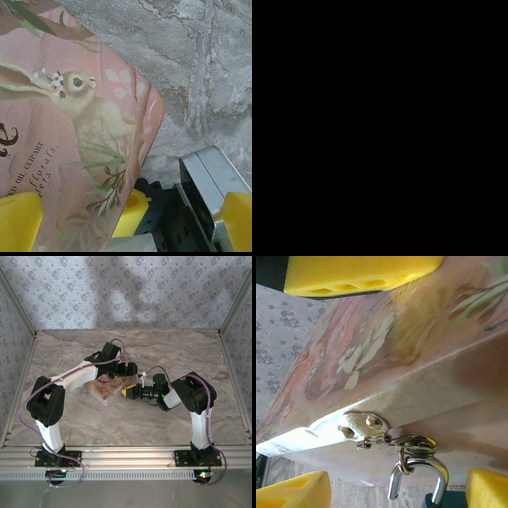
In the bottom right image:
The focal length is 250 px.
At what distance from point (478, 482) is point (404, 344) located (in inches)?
2.03

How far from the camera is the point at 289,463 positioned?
35.8 centimetres

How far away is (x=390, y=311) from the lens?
0.09 metres

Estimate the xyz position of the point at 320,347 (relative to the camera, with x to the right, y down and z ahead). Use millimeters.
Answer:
(-40, -22, 164)

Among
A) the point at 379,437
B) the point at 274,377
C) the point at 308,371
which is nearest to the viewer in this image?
the point at 379,437

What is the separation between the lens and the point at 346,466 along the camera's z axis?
6.04 inches

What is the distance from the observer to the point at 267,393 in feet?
2.20

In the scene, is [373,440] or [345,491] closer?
[373,440]

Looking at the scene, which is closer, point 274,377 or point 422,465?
point 422,465

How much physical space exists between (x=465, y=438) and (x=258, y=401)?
69.2cm

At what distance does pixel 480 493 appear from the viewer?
77mm

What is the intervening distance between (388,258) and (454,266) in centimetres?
2.4

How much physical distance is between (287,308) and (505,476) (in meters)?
0.63

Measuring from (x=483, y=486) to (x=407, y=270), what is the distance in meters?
0.07

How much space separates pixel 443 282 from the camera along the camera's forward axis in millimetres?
69

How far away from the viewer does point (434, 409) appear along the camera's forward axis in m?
0.06

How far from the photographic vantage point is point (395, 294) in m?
0.10

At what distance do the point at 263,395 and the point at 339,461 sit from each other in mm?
598

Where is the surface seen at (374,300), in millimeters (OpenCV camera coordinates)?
(-3, -38, 118)

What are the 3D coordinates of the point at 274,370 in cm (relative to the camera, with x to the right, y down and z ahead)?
(-27.6, -3.0, 65.2)

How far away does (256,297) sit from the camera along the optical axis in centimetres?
58.1

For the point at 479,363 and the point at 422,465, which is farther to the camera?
the point at 422,465

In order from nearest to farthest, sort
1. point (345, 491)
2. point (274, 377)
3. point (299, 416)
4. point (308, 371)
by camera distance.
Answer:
point (299, 416), point (308, 371), point (345, 491), point (274, 377)
